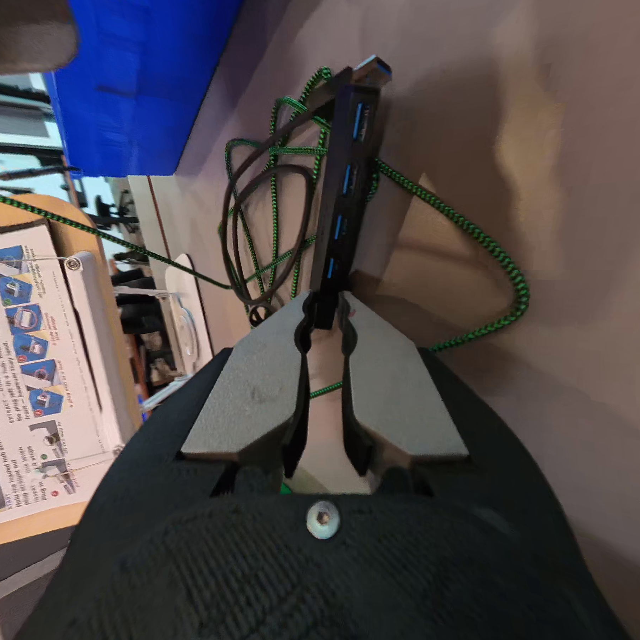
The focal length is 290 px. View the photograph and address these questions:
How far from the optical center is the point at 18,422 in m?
0.295

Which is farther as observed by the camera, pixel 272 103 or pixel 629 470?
pixel 272 103

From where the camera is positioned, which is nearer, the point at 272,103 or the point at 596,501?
the point at 596,501

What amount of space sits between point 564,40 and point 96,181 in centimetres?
592.3

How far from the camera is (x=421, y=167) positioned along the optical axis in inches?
4.62

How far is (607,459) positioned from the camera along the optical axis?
0.294 ft

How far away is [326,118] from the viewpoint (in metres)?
0.145

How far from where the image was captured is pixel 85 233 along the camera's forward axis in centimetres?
29.6

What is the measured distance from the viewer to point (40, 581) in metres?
0.568

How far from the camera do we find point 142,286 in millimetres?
1846

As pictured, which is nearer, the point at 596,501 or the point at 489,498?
the point at 489,498

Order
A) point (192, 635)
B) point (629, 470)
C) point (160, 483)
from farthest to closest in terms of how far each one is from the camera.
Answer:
point (629, 470), point (160, 483), point (192, 635)

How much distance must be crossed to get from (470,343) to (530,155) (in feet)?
0.224

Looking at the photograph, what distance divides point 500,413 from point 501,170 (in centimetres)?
9.1

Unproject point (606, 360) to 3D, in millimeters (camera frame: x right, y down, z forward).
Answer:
(88, 12, 85)

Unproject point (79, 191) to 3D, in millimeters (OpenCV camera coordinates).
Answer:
(-2928, -1577, 3573)

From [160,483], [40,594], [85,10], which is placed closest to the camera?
[160,483]

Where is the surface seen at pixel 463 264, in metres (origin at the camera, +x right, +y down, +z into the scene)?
(0.058, -0.022, 0.113)

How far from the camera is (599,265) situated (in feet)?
0.270

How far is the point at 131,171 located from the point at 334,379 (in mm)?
338

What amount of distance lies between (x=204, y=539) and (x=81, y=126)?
13.22 inches

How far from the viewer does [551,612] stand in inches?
1.55

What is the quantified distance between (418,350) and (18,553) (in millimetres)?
875
